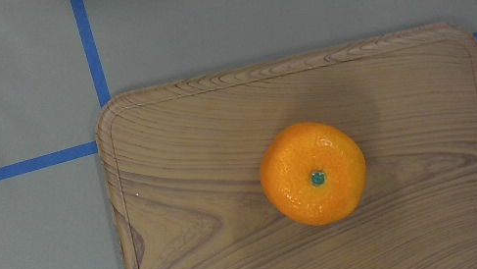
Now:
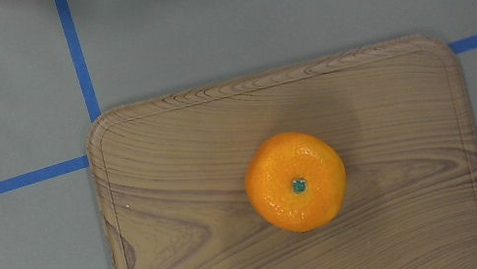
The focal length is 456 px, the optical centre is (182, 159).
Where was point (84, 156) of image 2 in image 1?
[93, 142]
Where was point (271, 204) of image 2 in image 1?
[288, 197]
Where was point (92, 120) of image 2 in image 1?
[102, 105]
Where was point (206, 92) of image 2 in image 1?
[221, 78]
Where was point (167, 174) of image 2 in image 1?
[179, 162]
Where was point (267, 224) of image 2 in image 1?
[281, 216]
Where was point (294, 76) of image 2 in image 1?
[313, 63]
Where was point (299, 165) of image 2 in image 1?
[318, 157]
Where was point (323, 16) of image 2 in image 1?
[345, 1]
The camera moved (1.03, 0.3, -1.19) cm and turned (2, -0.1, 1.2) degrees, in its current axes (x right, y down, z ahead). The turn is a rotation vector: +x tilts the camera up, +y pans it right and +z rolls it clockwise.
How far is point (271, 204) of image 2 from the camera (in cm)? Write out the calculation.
Match in image 1: (288, 197)
Lens distortion: small
Without the rotation = (288, 197) rotated by (-2, 0.1, -1.2) degrees = (290, 211)
Disparity in x = 290 - 271 = 19 px
Pixels from centre = 290 - 182 = 108 px
Depth = (focal length · move right - pixels from centre · move ahead) / disparity = (456 · 1.03 - 108 · (-1.19)) / 19 = (469.68 - (-128.52)) / 19 = 598.2 / 19 = 31.5 cm
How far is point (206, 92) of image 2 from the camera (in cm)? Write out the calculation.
Match in image 1: (221, 78)
Lens distortion: small
Without the rotation = (221, 78) rotated by (-2, 0.1, -1.2) degrees = (220, 94)
Disparity in x = 220 - 206 = 14 px
Pixels from centre = 220 - 182 = 38 px
Depth = (focal length · move right - pixels from centre · move ahead) / disparity = (456 · 1.03 - 38 · (-1.19)) / 14 = (469.68 - (-45.22)) / 14 = 514.9 / 14 = 36.8 cm
